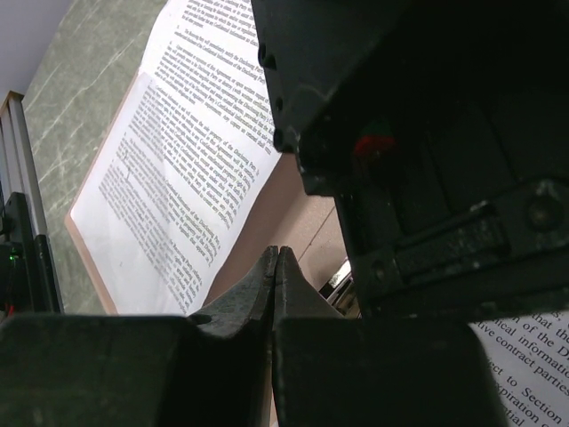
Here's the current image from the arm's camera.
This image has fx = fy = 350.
depth at the surface at (367,382):
3cm
the surface at (253,177) distance from the surface at (521,368):
14cm
the surface at (521,368) z-depth:
11cm
depth reading for the surface at (371,224):
7cm
